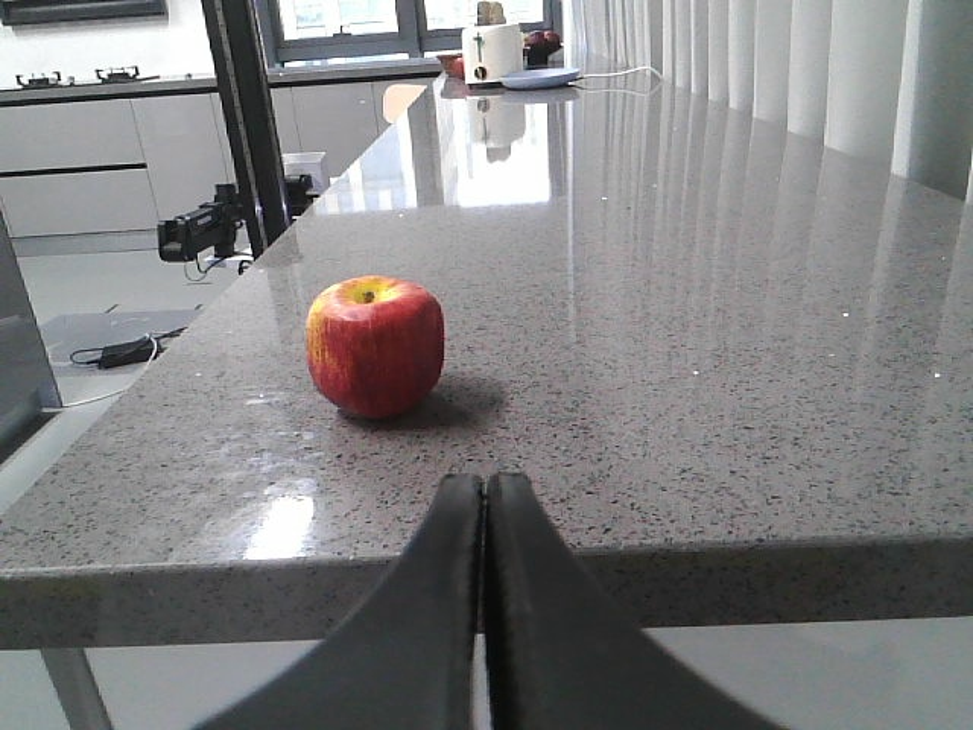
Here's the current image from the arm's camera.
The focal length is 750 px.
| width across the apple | 6.9 cm. |
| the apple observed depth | 35.7 cm. |
